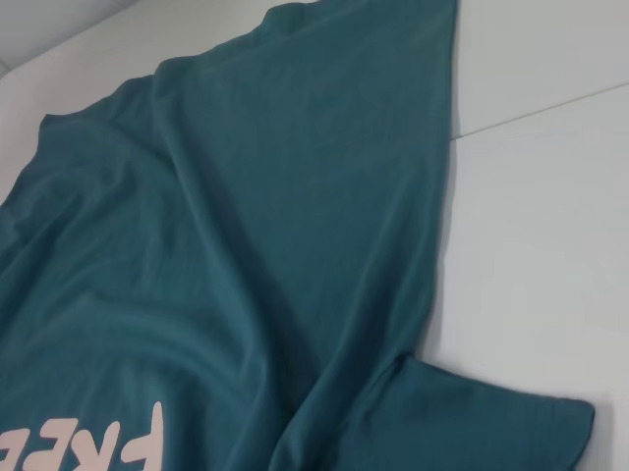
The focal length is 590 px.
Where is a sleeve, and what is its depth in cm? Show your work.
Position in the image: (427, 417)
Opposite edges: (357, 414), (594, 414)
Apparent span = 594 - 357 = 237 px
True span ~ 8.5 cm
Distance = focal length * true span / apparent span = 590 * 8.5 / 237 = 21.2 cm
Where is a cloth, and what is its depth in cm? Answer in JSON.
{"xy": [219, 233], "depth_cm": 38.4}
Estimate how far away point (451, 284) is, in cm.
28.1
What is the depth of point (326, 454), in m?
0.235
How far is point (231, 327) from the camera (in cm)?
32.9
